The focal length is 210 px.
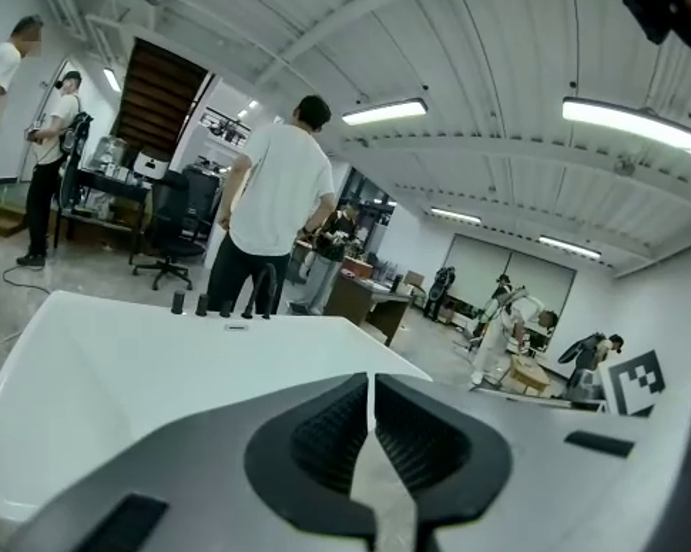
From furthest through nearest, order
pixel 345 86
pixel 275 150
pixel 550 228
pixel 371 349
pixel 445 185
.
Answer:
pixel 445 185 → pixel 550 228 → pixel 345 86 → pixel 371 349 → pixel 275 150

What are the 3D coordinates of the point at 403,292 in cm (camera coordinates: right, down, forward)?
(63.0, 18.1, 227.0)

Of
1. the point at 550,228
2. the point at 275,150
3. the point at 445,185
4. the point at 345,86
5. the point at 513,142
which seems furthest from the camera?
the point at 445,185

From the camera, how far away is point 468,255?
478.2cm

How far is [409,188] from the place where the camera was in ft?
15.502

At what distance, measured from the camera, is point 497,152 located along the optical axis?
1.891 meters

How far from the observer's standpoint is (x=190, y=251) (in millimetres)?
2080

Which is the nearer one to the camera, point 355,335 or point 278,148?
point 278,148

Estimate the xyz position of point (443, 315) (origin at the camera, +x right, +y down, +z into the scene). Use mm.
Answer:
(2477, 1014, 5078)

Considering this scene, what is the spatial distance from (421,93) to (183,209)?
3026 millimetres

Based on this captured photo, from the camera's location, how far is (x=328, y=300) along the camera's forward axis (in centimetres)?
216.7

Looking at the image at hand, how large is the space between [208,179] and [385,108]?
2.686 meters

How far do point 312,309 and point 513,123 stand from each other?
128.82 inches

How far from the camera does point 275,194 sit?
1.028 m

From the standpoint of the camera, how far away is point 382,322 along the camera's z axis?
2533mm

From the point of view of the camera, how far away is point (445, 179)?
3617mm

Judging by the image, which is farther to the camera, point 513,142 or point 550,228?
point 550,228

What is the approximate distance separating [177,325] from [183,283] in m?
1.913

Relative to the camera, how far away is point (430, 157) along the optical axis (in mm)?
3082

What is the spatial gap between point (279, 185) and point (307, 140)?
0.941 feet

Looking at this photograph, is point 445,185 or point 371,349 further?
point 445,185

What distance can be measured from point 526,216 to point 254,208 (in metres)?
4.285

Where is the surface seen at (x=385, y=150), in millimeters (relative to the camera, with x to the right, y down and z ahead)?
(608, -2024, 3094)
